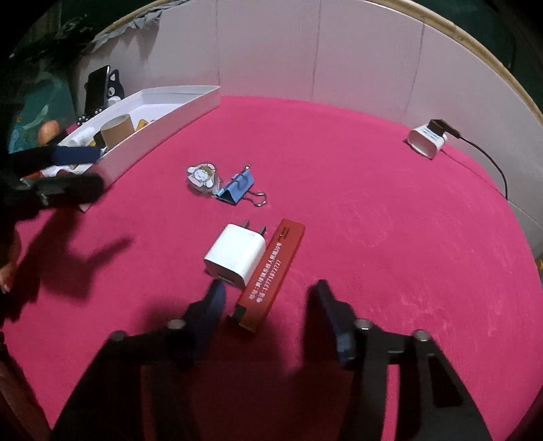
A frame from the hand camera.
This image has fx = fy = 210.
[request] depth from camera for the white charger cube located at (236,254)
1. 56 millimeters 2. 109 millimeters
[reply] 2
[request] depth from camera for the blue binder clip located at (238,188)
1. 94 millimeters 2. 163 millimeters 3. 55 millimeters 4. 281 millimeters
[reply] 2
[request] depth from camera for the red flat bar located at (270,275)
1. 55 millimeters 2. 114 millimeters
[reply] 2
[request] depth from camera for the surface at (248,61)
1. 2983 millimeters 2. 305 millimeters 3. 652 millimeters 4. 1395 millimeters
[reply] 2
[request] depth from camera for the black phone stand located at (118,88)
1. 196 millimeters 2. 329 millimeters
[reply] 2
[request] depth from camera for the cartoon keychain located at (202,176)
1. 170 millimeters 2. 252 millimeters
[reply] 1
